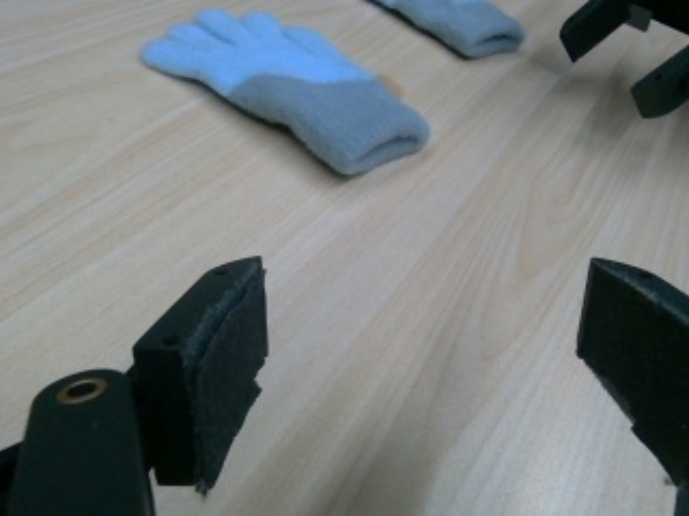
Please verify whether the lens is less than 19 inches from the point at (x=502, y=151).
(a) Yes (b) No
a
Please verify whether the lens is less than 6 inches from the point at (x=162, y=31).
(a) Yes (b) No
b
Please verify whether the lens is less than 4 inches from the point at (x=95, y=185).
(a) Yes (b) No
b
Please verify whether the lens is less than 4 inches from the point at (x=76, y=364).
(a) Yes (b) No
b
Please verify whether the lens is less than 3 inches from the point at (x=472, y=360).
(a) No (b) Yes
a
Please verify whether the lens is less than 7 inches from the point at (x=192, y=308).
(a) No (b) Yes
b
